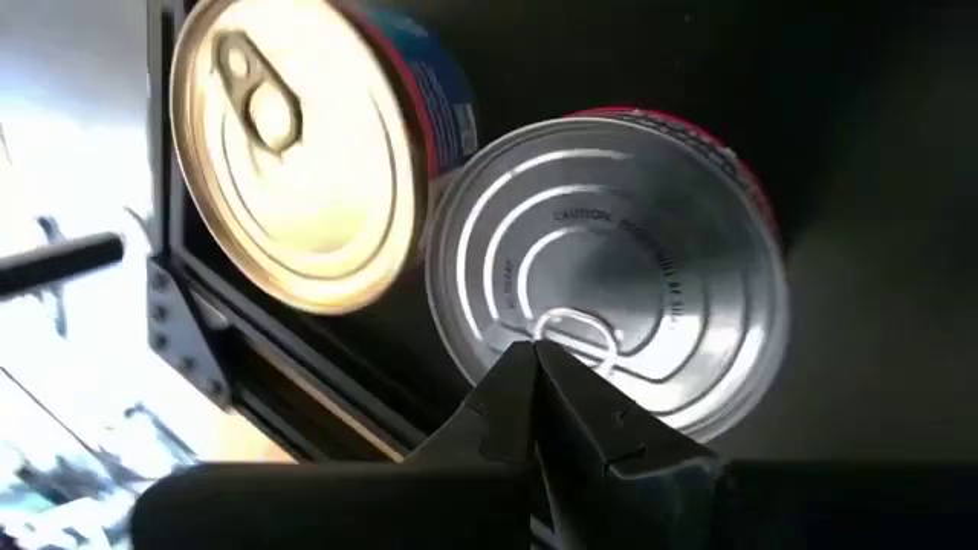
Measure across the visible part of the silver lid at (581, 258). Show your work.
Real size ≈ 7.9 cm
Edges: (436, 220), (787, 313)
Size in pixels = √((787 - 436)² + (313 - 220)²) = 363 px
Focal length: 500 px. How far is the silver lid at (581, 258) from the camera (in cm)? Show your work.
Depth = focal length · real size / size in pixels = 500 · 7.9 / 363 = 10.9 cm
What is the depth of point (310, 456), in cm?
23.0
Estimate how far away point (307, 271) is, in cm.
13.9
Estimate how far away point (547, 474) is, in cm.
8.9
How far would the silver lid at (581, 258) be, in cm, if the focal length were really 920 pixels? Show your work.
Depth = focal length · real size / size in pixels = 920 · 7.9 / 363 = 20.0 cm
